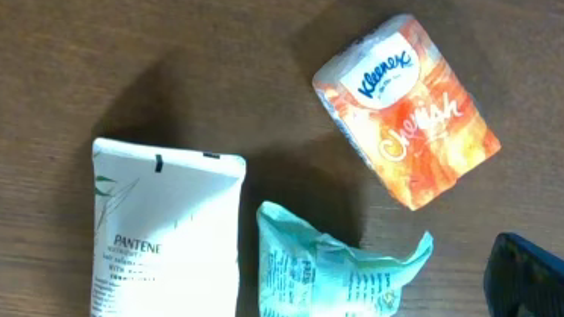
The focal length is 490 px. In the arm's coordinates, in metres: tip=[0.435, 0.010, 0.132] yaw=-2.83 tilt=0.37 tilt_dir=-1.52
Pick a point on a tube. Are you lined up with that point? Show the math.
Tube: pixel (167, 190)
Spot straight below the gripper: (183, 154)
Offset right in the image ≈ -0.008 m
Offset up in the image ≈ -0.014 m
Image right, in the arm's axes = (cos(yaw), sin(yaw)) = (cos(-2.83), sin(-2.83)) = (-0.952, -0.307)
Image up, in the arm's axes = (-sin(yaw), cos(yaw)) = (0.307, -0.952)
Move = offset right × image right + offset up × image up = -0.008 × (-0.952, -0.307) + (-0.014) × (0.307, -0.952) = (0.003, 0.016) m
New position = tip + move = (0.435, 0.010) + (0.003, 0.016) = (0.438, 0.026) m
Distance to move = √(0.003² + 0.016²) = 0.016 m
Lined up (within 0.02 m)? 0.016 < 0.02, so yes
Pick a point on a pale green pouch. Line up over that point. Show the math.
Pale green pouch: pixel (331, 285)
Spot straight below the gripper: (183, 154)
Offset right in the image ≈ 0.060 m
Offset up in the image ≈ -0.054 m
Image right, in the arm's axes = (cos(yaw), sin(yaw)) = (cos(-2.83), sin(-2.83)) = (-0.952, -0.307)
Image up, in the arm's axes = (-sin(yaw), cos(yaw)) = (0.307, -0.952)
Move = offset right × image right + offset up × image up = 0.060 × (-0.952, -0.307) + (-0.054) × (0.307, -0.952) = (-0.074, 0.033) m
New position = tip + move = (0.435, 0.010) + (-0.074, 0.033) = (0.361, 0.043) m
Distance to move = √((-0.074)² + 0.033²) = 0.081 m
Lined up already (within 0.02 m)? 0.081 ≥ 0.02, so no
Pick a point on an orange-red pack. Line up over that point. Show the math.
Orange-red pack: pixel (396, 99)
Spot straight below the gripper: (183, 154)
Offset right in the image ≈ 0.092 m
Offset up in the image ≈ 0.023 m
Image right, in the arm's axes = (cos(yaw), sin(yaw)) = (cos(-2.83), sin(-2.83)) = (-0.952, -0.307)
Image up, in the arm's axes = (-sin(yaw), cos(yaw)) = (0.307, -0.952)
Move = offset right × image right + offset up × image up = 0.092 × (-0.952, -0.307) + 0.023 × (0.307, -0.952) = (-0.081, -0.050) m
New position = tip + move = (0.435, 0.010) + (-0.081, -0.050) = (0.354, -0.040) m
Distance to move = √((-0.081)² + (-0.050)²) = 0.095 m
Lined up already (within 0.02 m)? 0.095 ≥ 0.02, so no
